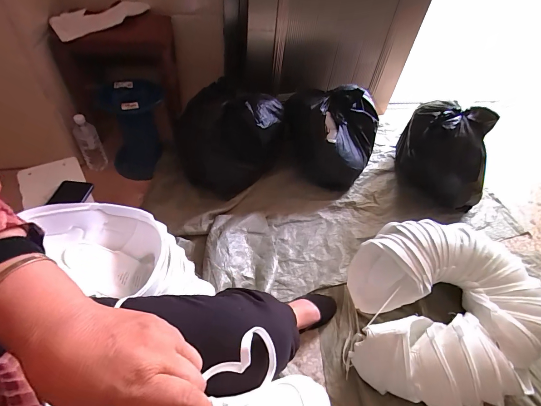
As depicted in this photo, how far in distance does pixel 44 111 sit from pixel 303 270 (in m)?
0.90

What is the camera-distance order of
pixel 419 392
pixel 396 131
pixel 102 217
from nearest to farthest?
pixel 102 217, pixel 419 392, pixel 396 131

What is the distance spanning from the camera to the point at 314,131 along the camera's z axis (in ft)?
3.49

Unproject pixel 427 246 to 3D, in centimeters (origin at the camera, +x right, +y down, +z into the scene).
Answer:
(44.7, 12.5, 85.8)

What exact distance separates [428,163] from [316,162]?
412 millimetres

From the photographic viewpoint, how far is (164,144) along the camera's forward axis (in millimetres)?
1067

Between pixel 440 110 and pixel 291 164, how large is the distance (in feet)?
1.90

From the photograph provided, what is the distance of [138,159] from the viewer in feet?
3.60

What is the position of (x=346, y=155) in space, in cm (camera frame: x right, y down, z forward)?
(28.0, -17.3, 111.2)

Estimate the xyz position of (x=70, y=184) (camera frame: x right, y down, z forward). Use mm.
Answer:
(-515, -48, 777)

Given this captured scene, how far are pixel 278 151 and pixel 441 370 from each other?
0.77 meters

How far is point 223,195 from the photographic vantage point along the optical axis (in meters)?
1.06

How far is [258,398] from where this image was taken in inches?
11.73

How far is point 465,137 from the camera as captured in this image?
103.2 cm

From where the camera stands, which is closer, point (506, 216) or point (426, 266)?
point (426, 266)

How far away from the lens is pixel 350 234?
3.421 ft

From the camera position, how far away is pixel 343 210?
1.12 meters

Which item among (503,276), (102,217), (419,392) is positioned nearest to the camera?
(102,217)

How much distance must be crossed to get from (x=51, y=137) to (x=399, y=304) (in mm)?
1132

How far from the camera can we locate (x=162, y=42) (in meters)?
0.99

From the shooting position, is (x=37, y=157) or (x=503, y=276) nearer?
(x=503, y=276)

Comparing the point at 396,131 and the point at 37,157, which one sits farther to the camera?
the point at 396,131

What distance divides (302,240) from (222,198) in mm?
317
